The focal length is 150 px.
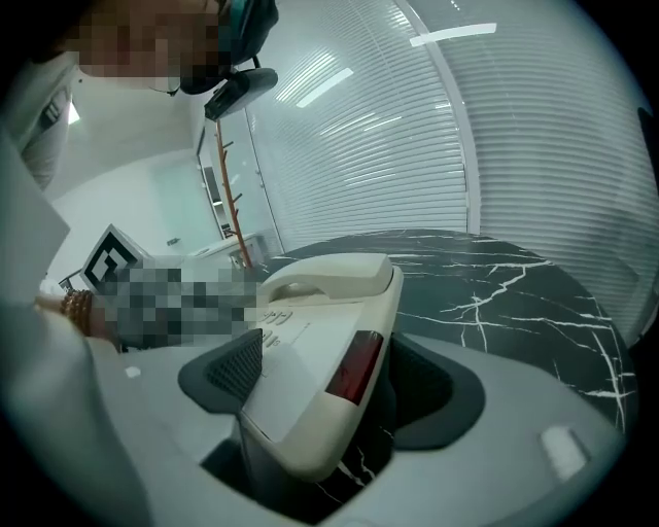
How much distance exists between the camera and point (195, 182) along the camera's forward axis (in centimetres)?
205.7

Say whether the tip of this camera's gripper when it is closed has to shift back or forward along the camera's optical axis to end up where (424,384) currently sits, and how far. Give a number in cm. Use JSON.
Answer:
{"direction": "back", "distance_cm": 5.8}

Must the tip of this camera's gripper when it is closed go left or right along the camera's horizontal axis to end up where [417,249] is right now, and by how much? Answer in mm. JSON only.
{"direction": "right", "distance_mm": 226}

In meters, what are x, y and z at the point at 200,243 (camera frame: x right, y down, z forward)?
(-2.263, -0.294, 2.302)

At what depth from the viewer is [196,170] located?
201.4 centimetres

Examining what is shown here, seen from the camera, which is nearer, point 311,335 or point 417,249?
point 311,335

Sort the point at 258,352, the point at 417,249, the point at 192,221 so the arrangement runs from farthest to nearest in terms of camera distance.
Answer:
1. the point at 192,221
2. the point at 417,249
3. the point at 258,352

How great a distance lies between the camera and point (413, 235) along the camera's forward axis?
442 mm

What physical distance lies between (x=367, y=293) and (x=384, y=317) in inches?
0.93

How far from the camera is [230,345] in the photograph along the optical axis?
0.198 feet

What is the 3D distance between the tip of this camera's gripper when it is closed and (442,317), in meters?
0.162

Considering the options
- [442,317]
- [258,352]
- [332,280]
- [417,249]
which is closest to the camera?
[258,352]

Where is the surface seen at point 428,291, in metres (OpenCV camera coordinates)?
(0.155, 0.049, 0.212)

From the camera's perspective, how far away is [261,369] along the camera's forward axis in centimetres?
7.7

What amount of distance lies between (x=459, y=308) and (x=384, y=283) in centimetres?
15.8

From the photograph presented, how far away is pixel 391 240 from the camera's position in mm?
455

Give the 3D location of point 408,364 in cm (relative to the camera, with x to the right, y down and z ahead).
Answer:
(3.8, 5.0, 6.1)

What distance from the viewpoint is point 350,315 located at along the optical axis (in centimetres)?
9.5

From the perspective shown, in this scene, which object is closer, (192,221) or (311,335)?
(311,335)

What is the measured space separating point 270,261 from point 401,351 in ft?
1.879

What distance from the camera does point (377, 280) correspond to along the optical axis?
9.9 cm

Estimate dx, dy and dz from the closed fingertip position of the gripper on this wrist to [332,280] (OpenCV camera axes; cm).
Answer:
(1.0, -3.8, 0.3)

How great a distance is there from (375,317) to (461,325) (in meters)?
0.149

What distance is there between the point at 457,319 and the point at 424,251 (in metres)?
0.212

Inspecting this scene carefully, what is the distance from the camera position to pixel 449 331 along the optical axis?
0.142 meters

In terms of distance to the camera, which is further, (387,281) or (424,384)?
(387,281)

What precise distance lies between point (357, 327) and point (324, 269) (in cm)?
4.9
